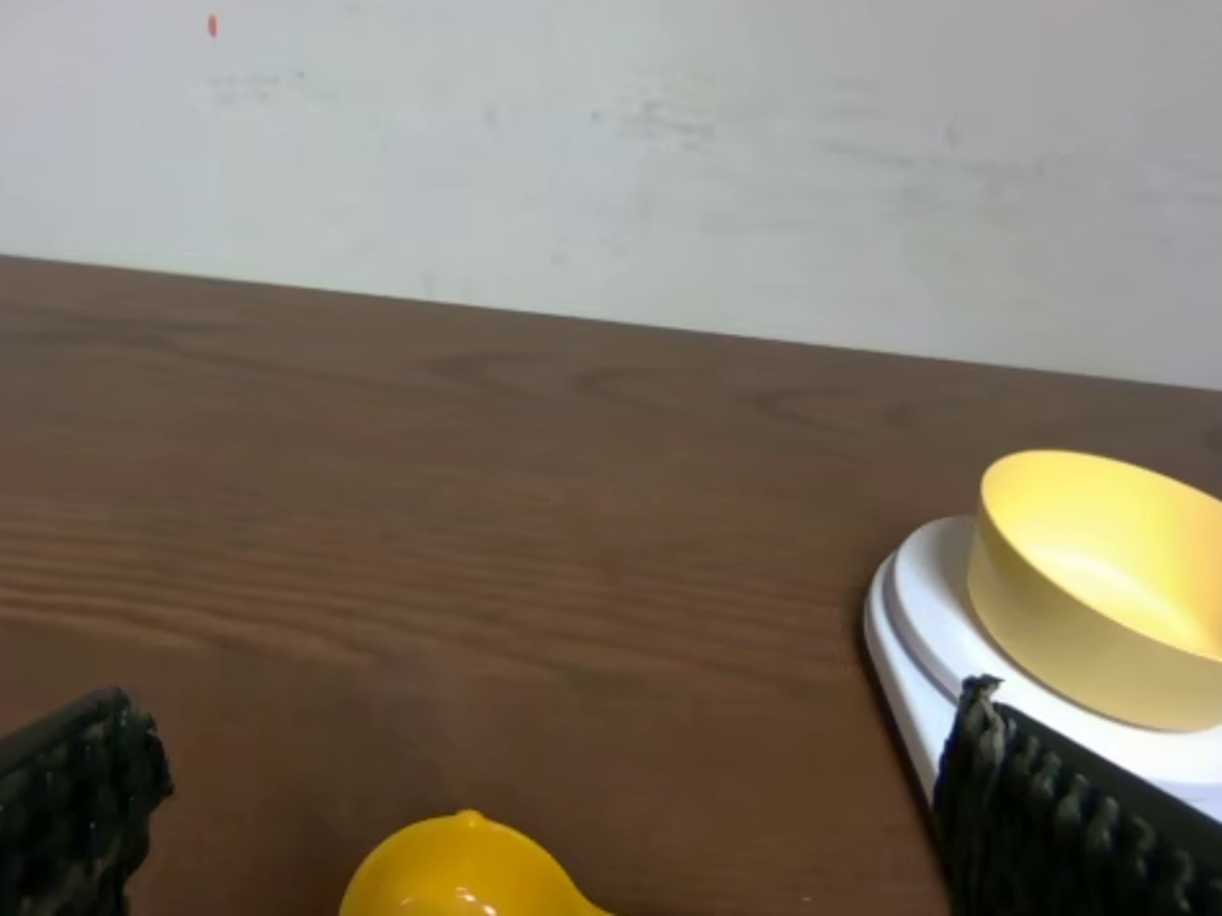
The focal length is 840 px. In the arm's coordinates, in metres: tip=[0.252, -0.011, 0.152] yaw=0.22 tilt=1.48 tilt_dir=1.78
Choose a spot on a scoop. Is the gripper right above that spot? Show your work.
Scoop: at (474, 873)
Going straight down, the gripper lands: below the picture
Gap right in the picture: about -0.006 m
Gap up in the picture: about 0.069 m
Picture right, in the arm's axes = (cos(yaw), sin(yaw)) = (cos(0.22), sin(0.22)) = (0.976, 0.218)
Picture up, in the arm's axes = (-sin(yaw), cos(yaw)) = (-0.218, 0.976)
Move = gap right * picture right + gap up * picture up = -0.006 * (0.976, 0.218) + 0.069 * (-0.218, 0.976) = (-0.021, 0.066) m
New position = tip + move = (0.252, -0.011) + (-0.021, 0.066) = (0.231, 0.055) m
Distance to move = sqrt((-0.021)^2 + 0.066^2) = 0.069 m
Lined up (within 0.02 m)? 0.069 >= 0.02, so no
